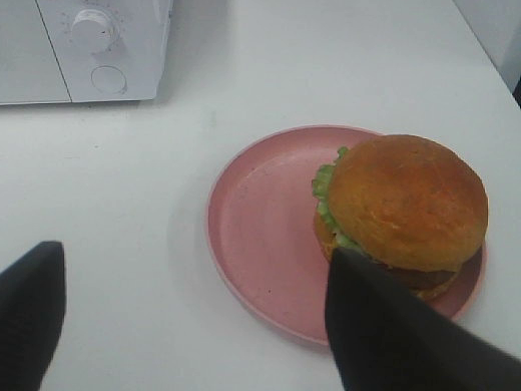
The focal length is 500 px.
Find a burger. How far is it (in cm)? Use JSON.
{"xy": [406, 203], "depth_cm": 30.7}
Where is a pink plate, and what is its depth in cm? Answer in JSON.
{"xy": [261, 227], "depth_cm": 42.1}
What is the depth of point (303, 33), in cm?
61.0
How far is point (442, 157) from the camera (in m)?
0.322
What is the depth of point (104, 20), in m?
0.445
